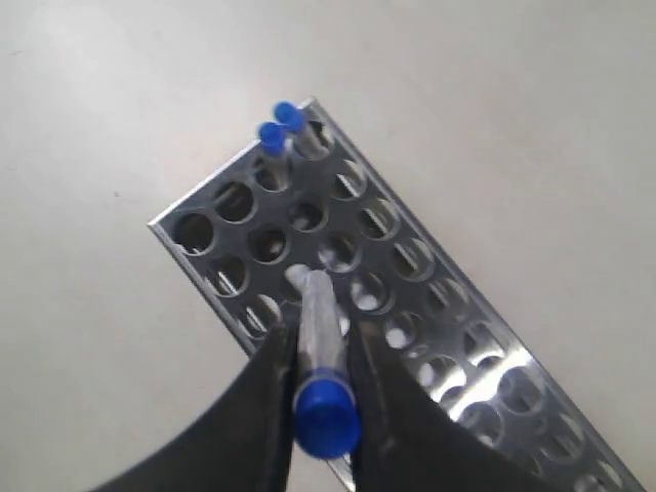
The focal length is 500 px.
1. Camera distance of pixel (144, 69) (centimeters)? Round it. Answer in a sentence.
Seen from the camera, pixel (144, 69) lies at a depth of 36 cm.
2. How far away does pixel (117, 362) sit from the point where this was shot (centimeters)? Round it. Answer in a sentence.
Along the camera's viewing axis, pixel (117, 362) is 32 cm out.
3. Is pixel (475, 261) in excess of 40 cm from the lens?
No
